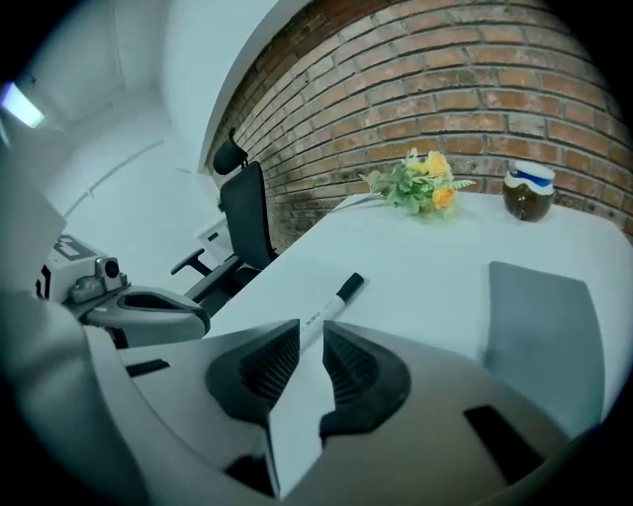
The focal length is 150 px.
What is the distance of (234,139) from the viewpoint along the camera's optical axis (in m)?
0.880

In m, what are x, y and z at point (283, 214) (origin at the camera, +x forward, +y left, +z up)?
(1.080, 0.232, 0.252)

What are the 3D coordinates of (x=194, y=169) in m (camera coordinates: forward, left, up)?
(1.589, 1.655, 1.097)

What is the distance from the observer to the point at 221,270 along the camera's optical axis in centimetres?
44.4

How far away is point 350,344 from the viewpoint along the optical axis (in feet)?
0.242

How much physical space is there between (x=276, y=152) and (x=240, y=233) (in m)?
0.487

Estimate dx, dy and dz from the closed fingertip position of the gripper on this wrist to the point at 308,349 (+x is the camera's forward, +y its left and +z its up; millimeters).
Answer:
(31, 0, -50)

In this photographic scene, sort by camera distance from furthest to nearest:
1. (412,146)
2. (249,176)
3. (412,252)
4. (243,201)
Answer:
(243,201) > (249,176) > (412,146) > (412,252)

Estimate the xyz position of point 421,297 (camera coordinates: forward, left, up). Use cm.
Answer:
(13.3, -11.2, -5.1)

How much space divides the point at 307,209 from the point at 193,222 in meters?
1.866

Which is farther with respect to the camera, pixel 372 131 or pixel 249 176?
pixel 249 176

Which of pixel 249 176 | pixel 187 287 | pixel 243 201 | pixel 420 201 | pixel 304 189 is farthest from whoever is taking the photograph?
pixel 187 287

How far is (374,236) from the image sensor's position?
0.246 meters

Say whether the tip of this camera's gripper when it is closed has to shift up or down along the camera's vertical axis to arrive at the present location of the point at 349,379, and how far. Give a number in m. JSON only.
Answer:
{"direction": "down", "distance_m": 0.024}

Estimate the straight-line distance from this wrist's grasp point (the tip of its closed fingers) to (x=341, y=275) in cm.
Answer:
10.9

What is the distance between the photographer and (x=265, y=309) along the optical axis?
202mm

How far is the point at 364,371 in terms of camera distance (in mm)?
61

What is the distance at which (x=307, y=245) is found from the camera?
0.304 meters

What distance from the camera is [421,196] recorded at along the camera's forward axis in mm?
206

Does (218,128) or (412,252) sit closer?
(412,252)

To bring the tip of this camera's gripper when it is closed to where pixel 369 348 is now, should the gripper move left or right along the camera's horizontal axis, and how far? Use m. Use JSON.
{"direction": "right", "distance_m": 0.035}

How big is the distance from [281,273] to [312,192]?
1.941 feet

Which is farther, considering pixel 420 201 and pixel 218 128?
pixel 218 128

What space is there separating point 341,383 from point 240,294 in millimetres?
233

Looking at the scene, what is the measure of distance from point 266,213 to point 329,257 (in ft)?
1.575

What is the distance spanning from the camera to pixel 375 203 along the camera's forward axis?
1.143 ft

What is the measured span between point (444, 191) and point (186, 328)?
0.336m
